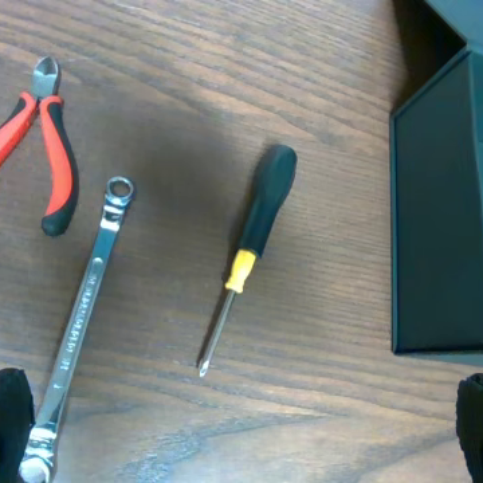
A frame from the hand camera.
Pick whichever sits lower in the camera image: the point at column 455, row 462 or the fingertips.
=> the point at column 455, row 462
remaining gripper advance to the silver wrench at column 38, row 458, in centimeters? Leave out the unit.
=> 6.8
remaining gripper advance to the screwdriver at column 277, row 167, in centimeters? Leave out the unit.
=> 19.4
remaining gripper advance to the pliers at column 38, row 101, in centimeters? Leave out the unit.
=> 18.7
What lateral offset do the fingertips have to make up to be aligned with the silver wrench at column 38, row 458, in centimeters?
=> left by 9.8
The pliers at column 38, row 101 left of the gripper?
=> yes
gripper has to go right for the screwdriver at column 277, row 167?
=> yes
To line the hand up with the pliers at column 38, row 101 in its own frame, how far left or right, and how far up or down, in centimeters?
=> left by 11.9; up by 3.6
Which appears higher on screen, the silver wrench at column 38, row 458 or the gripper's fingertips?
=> the gripper's fingertips
